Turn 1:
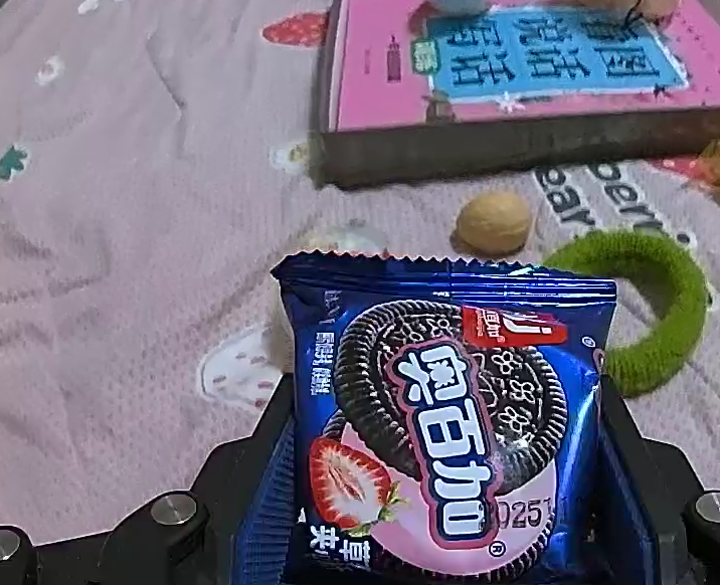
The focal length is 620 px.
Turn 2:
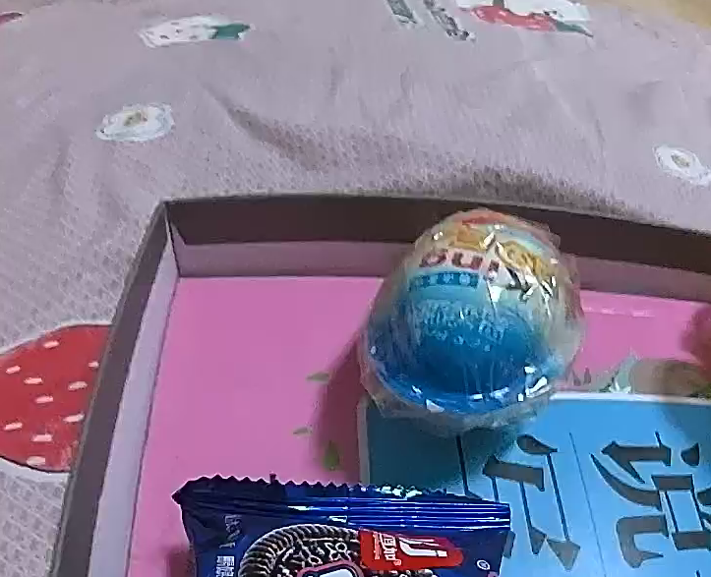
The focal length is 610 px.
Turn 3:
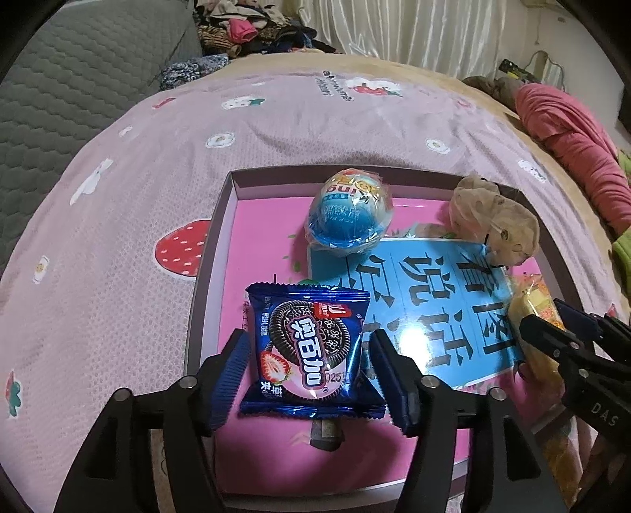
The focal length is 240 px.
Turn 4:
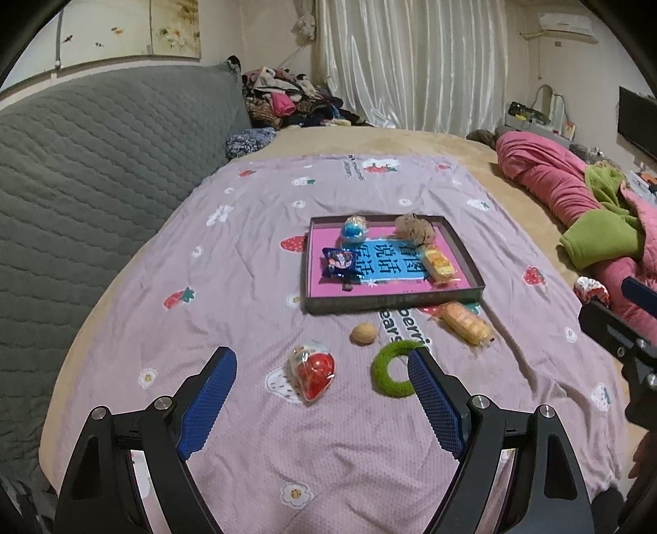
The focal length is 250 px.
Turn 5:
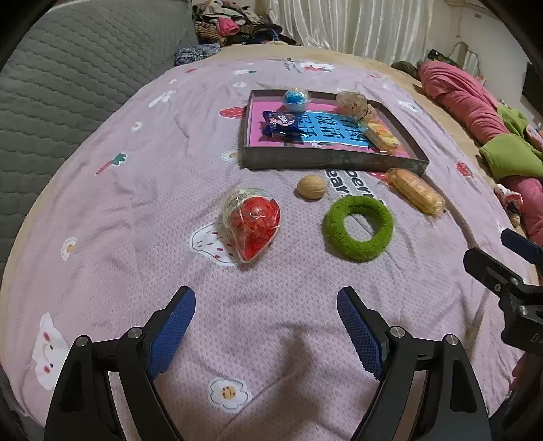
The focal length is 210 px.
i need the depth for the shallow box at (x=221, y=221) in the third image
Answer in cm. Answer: 16.0
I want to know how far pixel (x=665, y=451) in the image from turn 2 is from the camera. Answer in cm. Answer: 15.8
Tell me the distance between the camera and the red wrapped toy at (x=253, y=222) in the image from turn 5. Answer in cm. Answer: 17.3
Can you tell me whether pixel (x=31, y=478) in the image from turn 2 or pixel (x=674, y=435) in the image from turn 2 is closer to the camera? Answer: pixel (x=31, y=478) in the image from turn 2
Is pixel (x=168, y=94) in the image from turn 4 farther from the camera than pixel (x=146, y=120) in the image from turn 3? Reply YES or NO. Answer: YES
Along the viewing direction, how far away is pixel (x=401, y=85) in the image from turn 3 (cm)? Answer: 45.5
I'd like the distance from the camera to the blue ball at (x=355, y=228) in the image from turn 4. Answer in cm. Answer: 47.6
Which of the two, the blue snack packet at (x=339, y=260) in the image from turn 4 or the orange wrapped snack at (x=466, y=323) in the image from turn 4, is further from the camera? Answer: blue snack packet
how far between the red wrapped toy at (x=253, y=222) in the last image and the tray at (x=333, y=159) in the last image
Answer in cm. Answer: 17.0
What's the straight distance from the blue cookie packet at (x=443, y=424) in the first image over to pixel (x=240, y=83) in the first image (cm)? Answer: 35.8
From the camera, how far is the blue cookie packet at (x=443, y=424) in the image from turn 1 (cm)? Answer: 10.0
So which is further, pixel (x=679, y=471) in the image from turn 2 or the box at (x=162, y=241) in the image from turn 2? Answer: box at (x=162, y=241) in the image from turn 2
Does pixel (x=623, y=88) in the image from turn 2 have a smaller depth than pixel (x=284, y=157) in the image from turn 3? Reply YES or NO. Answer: NO
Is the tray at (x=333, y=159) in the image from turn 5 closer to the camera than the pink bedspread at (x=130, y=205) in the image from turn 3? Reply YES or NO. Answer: NO
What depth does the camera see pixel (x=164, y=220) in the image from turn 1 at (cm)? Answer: 32.2
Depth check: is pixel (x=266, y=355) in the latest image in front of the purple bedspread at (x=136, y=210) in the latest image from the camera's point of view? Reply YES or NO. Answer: YES
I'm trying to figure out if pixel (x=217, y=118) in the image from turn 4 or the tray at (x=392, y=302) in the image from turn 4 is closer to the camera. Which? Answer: tray at (x=392, y=302) in the image from turn 4
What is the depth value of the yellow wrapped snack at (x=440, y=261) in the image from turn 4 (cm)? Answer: 42.1
